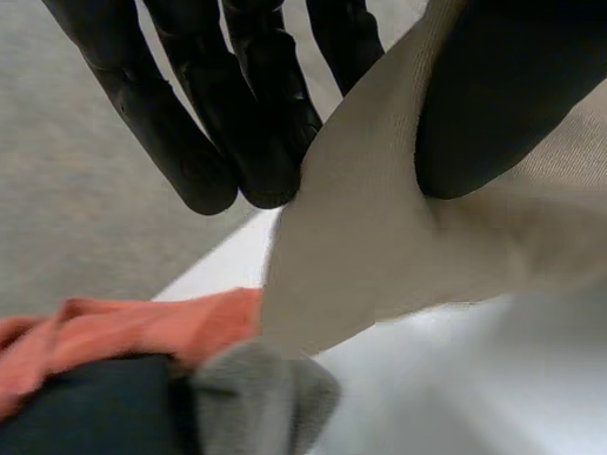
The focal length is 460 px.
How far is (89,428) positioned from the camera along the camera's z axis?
25.1cm

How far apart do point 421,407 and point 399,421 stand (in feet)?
0.050

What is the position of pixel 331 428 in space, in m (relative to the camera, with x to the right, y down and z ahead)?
(0.017, 0.124, 0.287)

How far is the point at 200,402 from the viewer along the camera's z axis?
0.335 meters

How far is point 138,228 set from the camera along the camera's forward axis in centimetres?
58.8

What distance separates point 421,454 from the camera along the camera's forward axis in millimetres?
245

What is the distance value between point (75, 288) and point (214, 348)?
1.089 ft

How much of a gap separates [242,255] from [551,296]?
0.373 m

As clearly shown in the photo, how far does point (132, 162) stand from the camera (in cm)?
56.0

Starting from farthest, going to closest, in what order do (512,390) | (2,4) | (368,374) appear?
(2,4) → (368,374) → (512,390)

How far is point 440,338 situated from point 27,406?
248 mm

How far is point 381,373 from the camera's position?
298mm

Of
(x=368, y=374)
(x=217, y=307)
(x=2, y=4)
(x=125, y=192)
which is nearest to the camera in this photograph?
(x=368, y=374)

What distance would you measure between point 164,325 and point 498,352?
0.232m

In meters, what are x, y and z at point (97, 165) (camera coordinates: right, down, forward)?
(-0.243, -0.074, 0.548)

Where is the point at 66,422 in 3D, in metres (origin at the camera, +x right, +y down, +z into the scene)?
(-0.128, 0.106, 0.256)

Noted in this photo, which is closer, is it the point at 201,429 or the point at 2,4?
the point at 201,429

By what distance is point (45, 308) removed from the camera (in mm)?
581

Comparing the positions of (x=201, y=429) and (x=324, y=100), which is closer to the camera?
(x=201, y=429)

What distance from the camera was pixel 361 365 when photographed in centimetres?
31.2

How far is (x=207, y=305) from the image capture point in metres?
0.375

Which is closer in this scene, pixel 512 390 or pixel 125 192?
pixel 512 390

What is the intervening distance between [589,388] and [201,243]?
490mm
